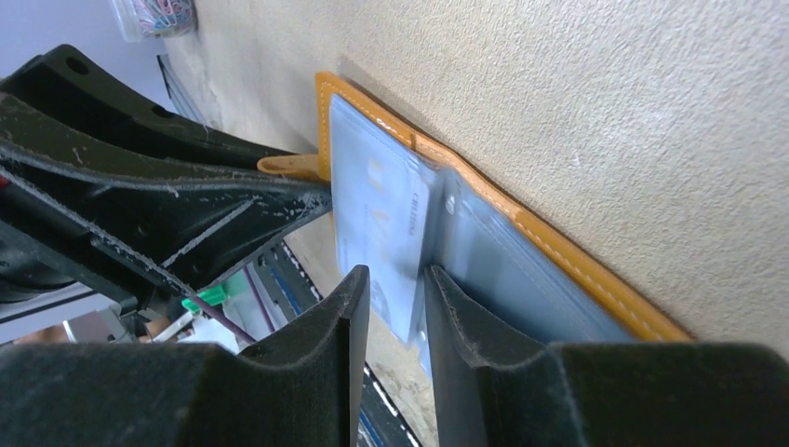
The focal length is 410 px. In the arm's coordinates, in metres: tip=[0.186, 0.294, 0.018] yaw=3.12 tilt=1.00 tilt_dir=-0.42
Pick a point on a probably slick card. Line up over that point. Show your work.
Probably slick card: at (381, 214)
Where the gripper would land: (404, 268)
Gap right in the picture ≈ -0.012 m
Gap up in the picture ≈ 0.018 m
Picture right, in the arm's axes = (cos(yaw), sin(yaw)) = (cos(3.12), sin(3.12)) = (-1.000, 0.022)
Picture up, in the arm's axes = (-sin(yaw), cos(yaw)) = (-0.022, -1.000)
Move = gap right · picture right + gap up · picture up = -0.012 · (-1.000, 0.022) + 0.018 · (-0.022, -1.000) = (0.012, -0.018) m
Target = tip + move = (0.186, 0.294) + (0.012, -0.018) = (0.198, 0.276) m
Length of the move = √(0.012² + (-0.018)²) = 0.022 m
Lined up before the move (within 0.02 m)? 0.022 ≥ 0.02, so no
